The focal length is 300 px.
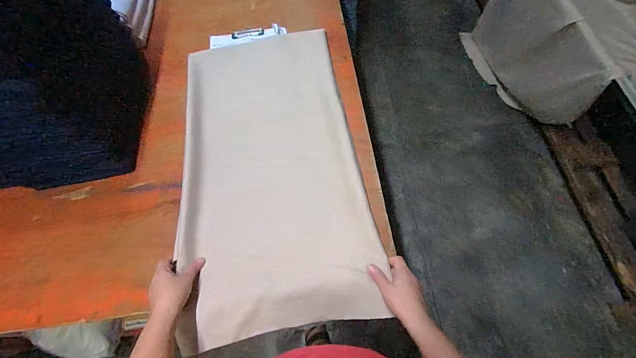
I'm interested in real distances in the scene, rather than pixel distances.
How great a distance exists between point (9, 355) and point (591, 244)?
8.225 ft

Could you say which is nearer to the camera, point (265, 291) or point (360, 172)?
point (265, 291)

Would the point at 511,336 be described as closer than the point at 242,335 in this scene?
No

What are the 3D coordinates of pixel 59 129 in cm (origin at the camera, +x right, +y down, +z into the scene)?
(-62.6, -12.0, 75.2)

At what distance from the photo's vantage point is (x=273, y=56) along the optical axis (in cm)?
85.4

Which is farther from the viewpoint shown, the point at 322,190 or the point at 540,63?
the point at 540,63

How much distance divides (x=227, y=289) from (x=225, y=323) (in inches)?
2.27

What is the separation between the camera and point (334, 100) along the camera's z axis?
2.393 ft

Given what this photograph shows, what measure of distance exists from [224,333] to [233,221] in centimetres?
21.2

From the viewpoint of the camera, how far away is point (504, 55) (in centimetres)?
163.0

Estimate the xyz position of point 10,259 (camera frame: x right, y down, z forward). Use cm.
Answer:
(-63.0, 16.6, 63.9)

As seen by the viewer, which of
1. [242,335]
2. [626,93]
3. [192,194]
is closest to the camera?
[242,335]

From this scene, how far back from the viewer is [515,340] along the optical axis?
3.553 feet

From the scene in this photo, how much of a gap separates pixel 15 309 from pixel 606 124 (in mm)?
1966

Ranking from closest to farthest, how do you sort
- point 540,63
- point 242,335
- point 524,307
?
point 242,335, point 524,307, point 540,63

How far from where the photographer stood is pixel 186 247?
1.976 ft

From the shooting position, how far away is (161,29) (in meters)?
0.960

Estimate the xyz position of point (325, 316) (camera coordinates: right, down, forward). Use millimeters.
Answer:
(14, 250, 547)

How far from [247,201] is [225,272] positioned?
0.153 metres

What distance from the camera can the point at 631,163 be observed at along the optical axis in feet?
3.974

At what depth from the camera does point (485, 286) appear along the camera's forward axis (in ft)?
4.004

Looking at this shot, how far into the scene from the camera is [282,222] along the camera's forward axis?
2.124 feet

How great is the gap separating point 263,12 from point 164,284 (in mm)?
853
